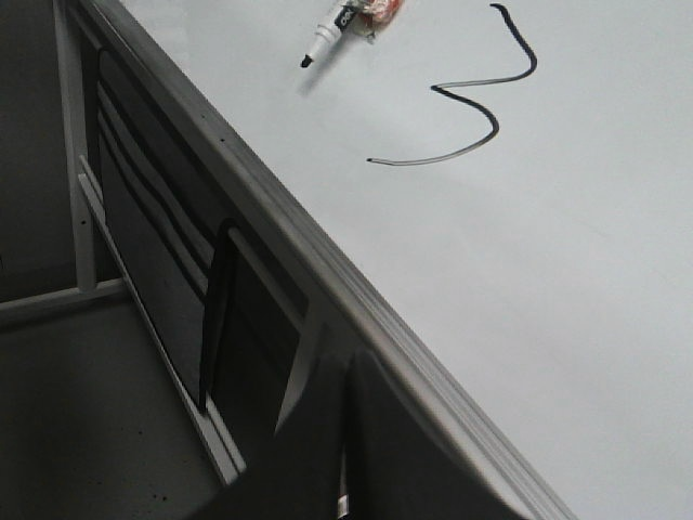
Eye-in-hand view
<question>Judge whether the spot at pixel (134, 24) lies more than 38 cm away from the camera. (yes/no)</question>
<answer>Yes</answer>
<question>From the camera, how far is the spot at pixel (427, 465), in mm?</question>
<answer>73 mm</answer>
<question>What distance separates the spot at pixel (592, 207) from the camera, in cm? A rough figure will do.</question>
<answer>23 cm</answer>
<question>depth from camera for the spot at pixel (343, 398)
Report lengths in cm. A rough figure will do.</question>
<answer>9 cm</answer>
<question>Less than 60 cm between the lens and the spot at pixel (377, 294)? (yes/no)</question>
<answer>Yes</answer>
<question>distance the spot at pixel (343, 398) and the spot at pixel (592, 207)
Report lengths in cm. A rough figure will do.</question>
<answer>18 cm</answer>
